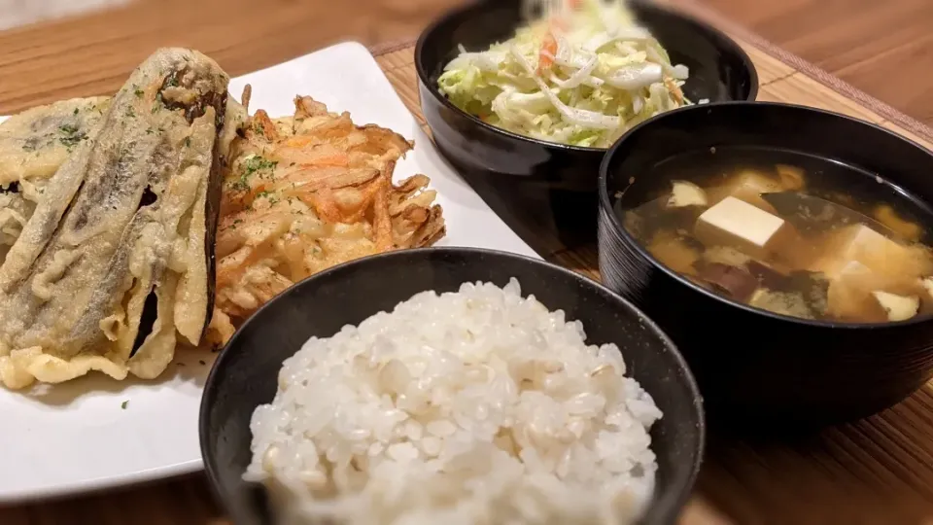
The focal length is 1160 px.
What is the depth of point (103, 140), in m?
0.362
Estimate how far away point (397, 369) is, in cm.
28.6
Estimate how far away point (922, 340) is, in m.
0.295
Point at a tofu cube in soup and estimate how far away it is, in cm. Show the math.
Location: (743, 228)
Opposite edges: (697, 219), (794, 237)
Size in the image = √((794 − 697)² + (237 − 219)²) = 99 px
True size ≈ 3.0 cm
Depth = focal length × true size ÷ size in the image = 1160 × 3.0 ÷ 99 = 35.2 cm
